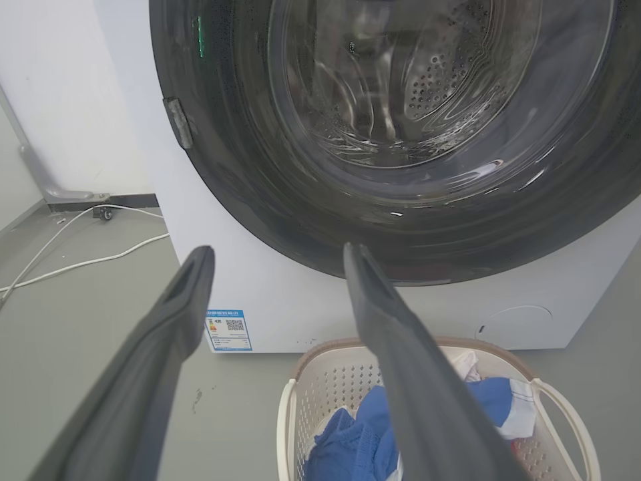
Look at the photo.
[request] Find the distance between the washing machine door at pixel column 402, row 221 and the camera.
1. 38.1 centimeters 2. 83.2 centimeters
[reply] 1. 38.1 centimeters
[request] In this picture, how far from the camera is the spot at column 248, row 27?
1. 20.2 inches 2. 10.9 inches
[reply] 2. 10.9 inches
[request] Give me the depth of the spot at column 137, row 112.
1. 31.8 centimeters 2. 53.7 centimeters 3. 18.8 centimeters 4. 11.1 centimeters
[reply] 1. 31.8 centimeters
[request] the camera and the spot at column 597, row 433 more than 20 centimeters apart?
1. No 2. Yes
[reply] 2. Yes
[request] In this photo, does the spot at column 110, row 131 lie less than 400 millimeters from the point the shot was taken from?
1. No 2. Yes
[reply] 1. No
